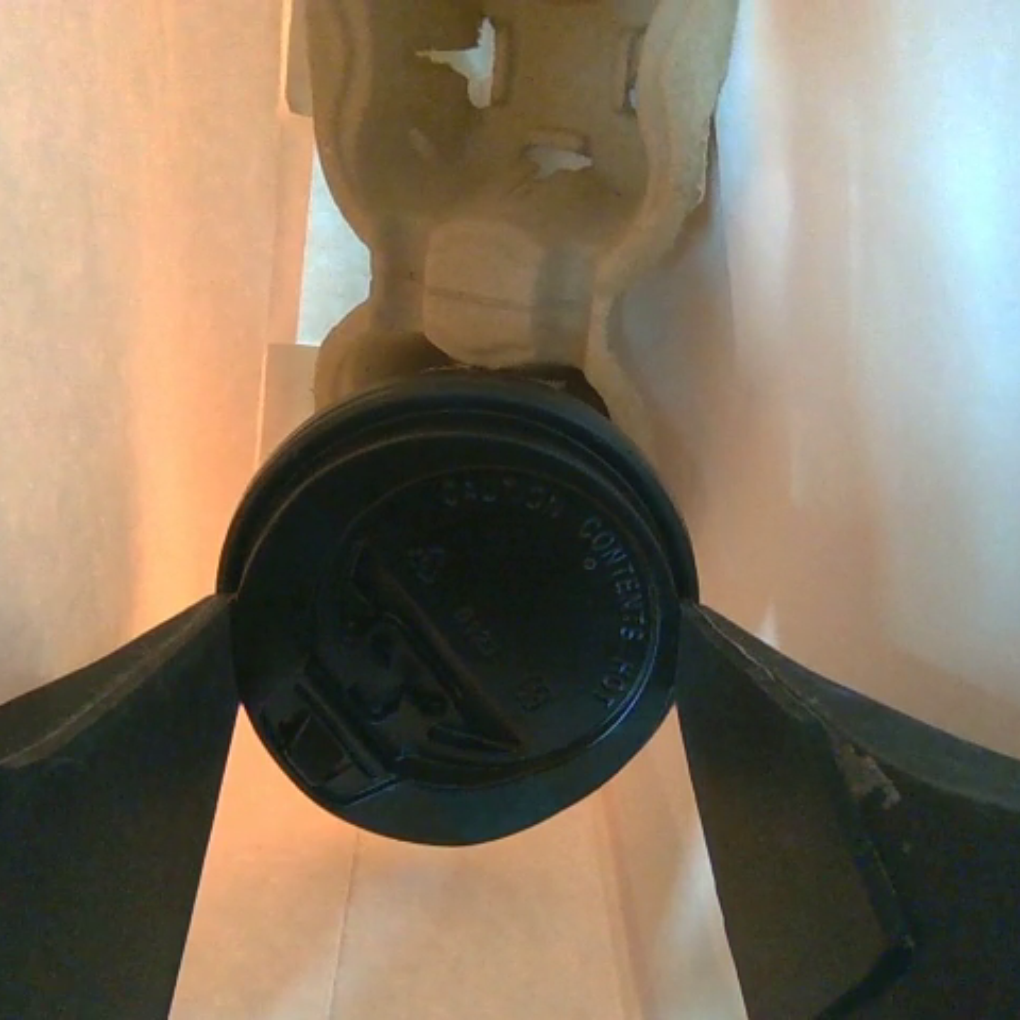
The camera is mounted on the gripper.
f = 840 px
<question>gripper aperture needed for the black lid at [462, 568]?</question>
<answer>~7.9cm</answer>
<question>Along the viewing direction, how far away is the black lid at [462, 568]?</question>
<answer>~13.9cm</answer>
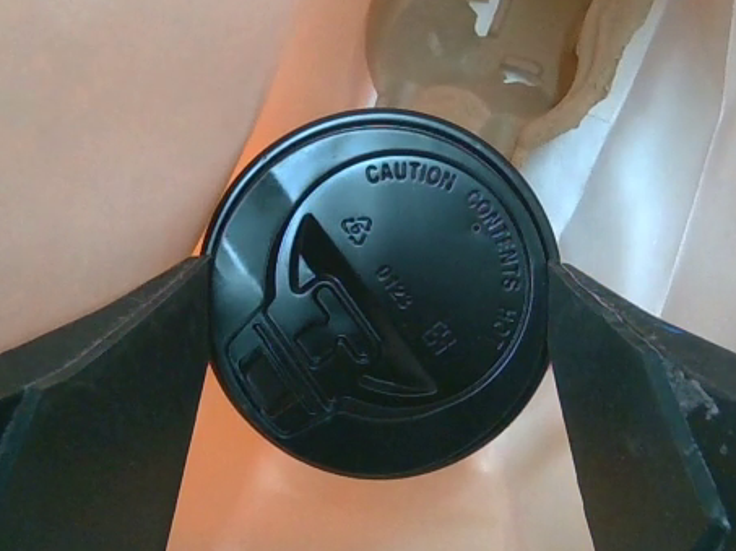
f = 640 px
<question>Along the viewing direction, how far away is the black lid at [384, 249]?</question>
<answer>~14.1cm</answer>
